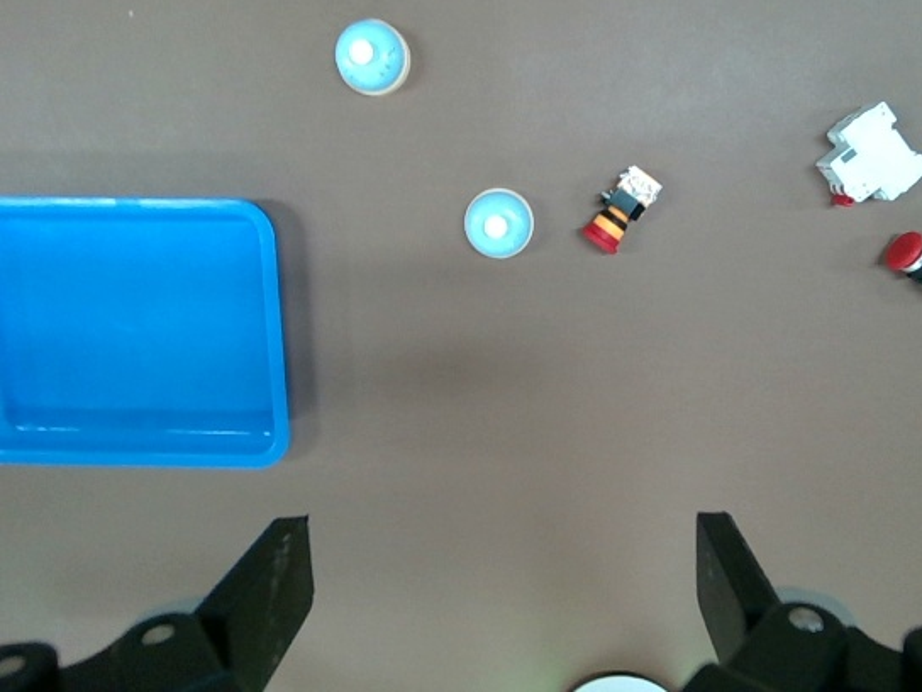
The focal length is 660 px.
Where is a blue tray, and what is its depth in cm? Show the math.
Pixel: (141, 319)
Edges: (144, 199), (144, 465)
Size in pixels = 465 − 199 = 266 px
Actual size ≈ 26.4 cm
Distance from the camera = focal length × actual size ÷ size in pixels = 660 × 26.4 ÷ 266 = 65.5 cm
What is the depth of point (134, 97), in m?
0.61
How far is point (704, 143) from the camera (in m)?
0.60
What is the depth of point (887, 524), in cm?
66.1
